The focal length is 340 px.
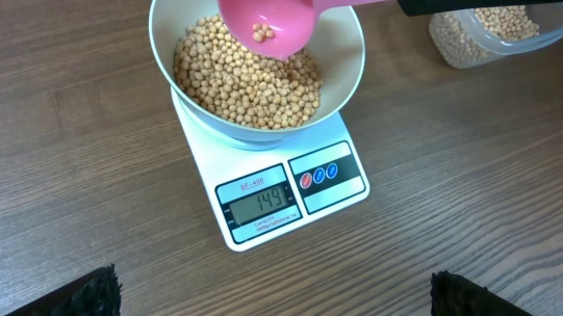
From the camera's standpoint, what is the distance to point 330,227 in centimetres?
33.3

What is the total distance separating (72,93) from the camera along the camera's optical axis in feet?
1.05

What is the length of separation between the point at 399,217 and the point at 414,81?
17.2 cm

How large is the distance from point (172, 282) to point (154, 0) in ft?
0.74

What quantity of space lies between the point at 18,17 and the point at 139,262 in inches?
10.55

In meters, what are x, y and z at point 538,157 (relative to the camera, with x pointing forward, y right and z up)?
(0.416, 0.322, 0.001)

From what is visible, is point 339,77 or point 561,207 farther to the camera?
point 561,207

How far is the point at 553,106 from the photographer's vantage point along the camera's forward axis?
0.45 meters

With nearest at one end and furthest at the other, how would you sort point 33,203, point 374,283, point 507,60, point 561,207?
point 33,203
point 374,283
point 561,207
point 507,60

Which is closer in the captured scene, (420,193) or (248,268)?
(248,268)

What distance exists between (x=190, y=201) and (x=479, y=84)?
0.38m

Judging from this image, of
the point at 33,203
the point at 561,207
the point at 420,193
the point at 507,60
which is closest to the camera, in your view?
the point at 33,203

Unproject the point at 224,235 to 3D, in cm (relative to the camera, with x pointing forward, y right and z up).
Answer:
(29.5, -5.0, -6.8)

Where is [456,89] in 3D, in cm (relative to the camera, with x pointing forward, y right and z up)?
(42.2, 21.9, 8.5)

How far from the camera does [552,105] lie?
449 millimetres

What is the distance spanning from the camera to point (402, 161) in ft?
1.22

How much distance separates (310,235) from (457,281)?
0.799ft

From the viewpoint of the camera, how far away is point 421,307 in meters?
0.33

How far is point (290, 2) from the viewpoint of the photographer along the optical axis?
231mm

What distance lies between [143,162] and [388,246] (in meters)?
0.25

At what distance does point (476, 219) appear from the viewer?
0.37m

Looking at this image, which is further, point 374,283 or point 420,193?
point 420,193

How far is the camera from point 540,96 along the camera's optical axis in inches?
17.71
